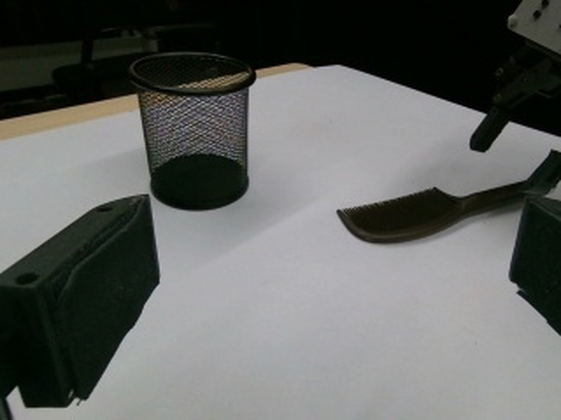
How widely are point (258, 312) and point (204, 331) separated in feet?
0.109

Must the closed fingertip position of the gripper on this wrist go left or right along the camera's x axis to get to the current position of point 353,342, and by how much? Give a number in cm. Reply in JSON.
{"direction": "right", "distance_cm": 2.4}

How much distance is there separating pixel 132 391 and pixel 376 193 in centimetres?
24.6

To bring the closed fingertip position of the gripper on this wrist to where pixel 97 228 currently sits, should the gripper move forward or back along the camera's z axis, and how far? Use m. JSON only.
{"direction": "back", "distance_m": 0.036}

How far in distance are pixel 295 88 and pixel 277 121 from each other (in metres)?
0.126

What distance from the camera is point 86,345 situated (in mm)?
68

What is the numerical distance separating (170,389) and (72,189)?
0.204m

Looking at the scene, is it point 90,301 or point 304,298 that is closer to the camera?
point 90,301

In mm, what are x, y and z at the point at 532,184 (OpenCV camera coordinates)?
(199, -20, 285)

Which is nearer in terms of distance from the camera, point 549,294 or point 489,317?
point 549,294

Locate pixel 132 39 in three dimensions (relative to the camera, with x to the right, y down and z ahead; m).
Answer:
(-0.626, -0.728, 1.665)

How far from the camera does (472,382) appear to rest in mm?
198

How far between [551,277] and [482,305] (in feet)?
0.613

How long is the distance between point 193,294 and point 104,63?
123.5 cm

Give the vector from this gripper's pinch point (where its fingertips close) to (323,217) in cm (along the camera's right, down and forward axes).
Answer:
(1.7, 0.5, 20.1)

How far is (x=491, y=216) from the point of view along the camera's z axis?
12.84 inches

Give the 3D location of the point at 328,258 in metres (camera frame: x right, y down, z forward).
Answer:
(0.035, 0.035, 0.273)

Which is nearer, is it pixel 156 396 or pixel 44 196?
pixel 156 396

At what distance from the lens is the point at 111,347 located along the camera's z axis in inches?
2.91

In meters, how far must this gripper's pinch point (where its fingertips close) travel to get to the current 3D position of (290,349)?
0.127

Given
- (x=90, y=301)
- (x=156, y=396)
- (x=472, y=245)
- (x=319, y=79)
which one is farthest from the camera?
(x=319, y=79)

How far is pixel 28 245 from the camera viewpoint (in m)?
0.267

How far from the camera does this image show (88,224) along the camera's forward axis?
0.248ft

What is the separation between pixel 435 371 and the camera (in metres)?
0.203

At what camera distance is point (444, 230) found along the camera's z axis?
12.03 inches

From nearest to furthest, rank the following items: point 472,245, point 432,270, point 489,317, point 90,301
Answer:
point 90,301 → point 489,317 → point 432,270 → point 472,245

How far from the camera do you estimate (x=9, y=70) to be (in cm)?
145.0
